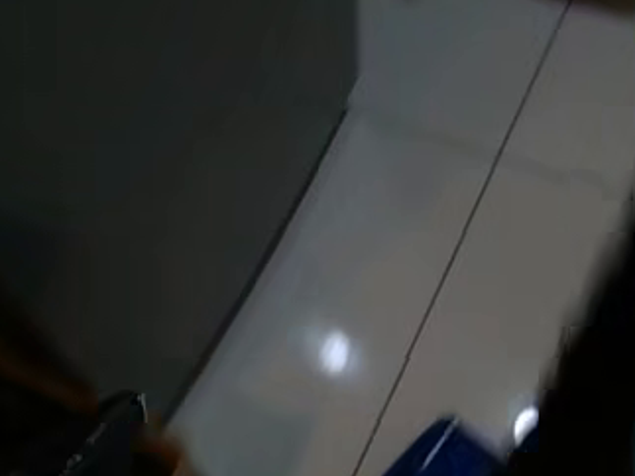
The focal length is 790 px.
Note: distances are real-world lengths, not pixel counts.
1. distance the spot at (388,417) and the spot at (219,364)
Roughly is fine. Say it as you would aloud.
seven inches
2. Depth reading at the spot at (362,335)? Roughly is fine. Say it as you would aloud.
thirty-three inches
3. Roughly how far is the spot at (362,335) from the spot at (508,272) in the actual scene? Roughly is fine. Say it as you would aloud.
seven inches
